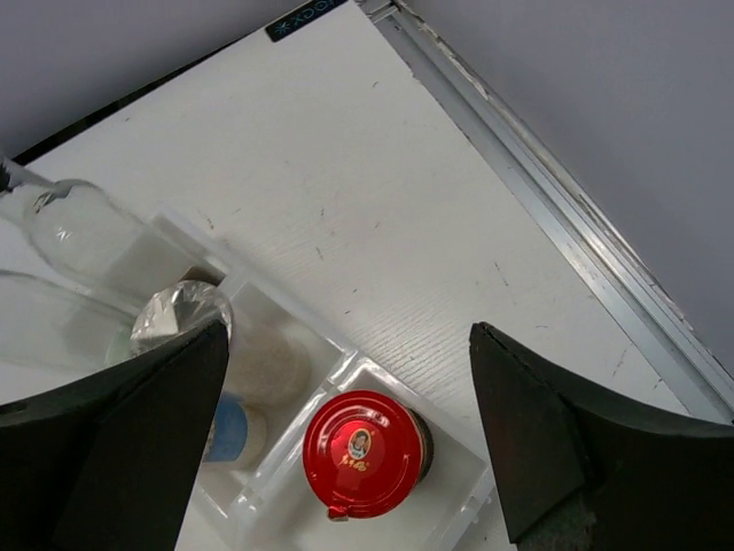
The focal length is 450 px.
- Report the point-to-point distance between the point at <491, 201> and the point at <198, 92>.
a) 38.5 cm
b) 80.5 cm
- a) 38.5 cm
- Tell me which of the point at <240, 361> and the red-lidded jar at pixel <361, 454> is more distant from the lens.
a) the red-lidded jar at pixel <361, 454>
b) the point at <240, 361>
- b) the point at <240, 361>
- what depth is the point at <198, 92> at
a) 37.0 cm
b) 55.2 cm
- b) 55.2 cm
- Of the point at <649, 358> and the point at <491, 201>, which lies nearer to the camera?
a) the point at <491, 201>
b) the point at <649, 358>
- b) the point at <649, 358>
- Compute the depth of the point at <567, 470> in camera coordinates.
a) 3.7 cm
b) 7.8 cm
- b) 7.8 cm
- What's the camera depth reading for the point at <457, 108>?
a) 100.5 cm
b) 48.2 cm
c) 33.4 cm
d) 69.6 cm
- b) 48.2 cm
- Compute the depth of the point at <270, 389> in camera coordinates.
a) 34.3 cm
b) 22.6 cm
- a) 34.3 cm
